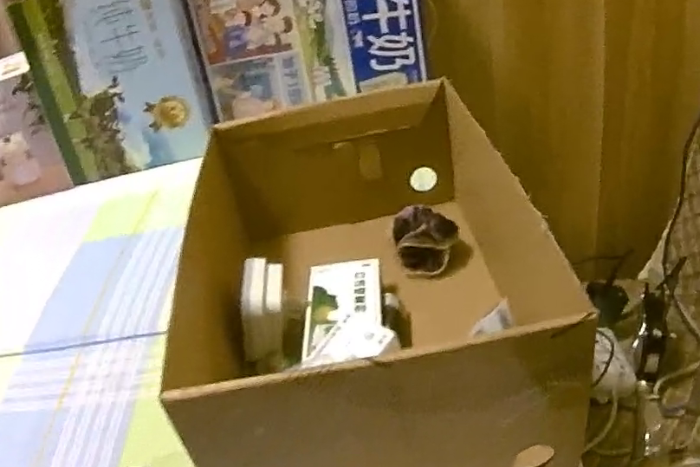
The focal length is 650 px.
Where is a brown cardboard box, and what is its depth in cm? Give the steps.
Position in the image: (453, 418)
Edges: (167, 347), (569, 267)
Size in the image = sqrt((569 - 167)^2 + (347 - 267)^2) = 410 px
True size ≈ 22.3 cm
Depth = focal length * true size / size in the image = 650 * 22.3 / 410 = 35.4 cm
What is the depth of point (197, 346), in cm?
37.8
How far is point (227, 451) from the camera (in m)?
0.32
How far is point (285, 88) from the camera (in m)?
0.79
